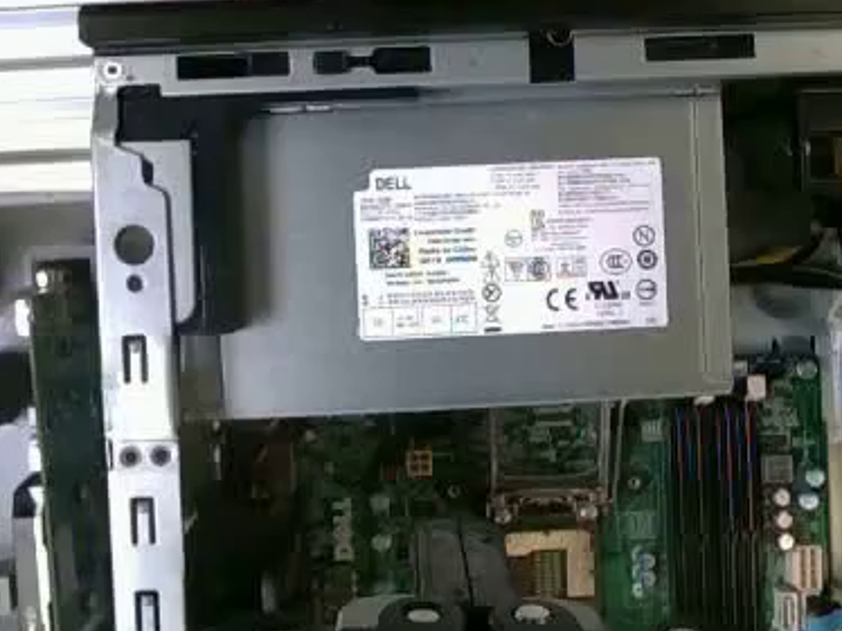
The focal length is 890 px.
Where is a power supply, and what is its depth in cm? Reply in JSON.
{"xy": [464, 289], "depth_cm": 22.3}
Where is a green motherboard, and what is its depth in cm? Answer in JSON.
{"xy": [354, 537], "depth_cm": 36.6}
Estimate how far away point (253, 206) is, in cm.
22.2
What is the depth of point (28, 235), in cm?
37.3
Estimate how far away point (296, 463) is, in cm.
36.4
